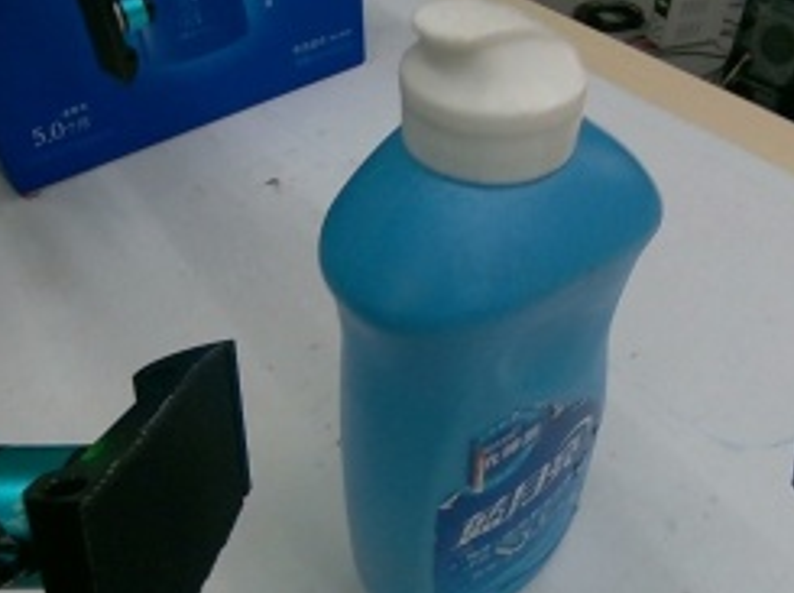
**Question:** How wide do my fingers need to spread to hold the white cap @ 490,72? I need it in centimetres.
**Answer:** 3.1 cm

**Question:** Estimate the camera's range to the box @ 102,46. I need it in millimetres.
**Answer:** 289 mm

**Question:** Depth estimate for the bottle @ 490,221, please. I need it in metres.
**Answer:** 0.121 m

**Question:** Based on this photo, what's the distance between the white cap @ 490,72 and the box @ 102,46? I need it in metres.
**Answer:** 0.245 m

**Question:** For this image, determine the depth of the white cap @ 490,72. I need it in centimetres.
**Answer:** 11.1 cm

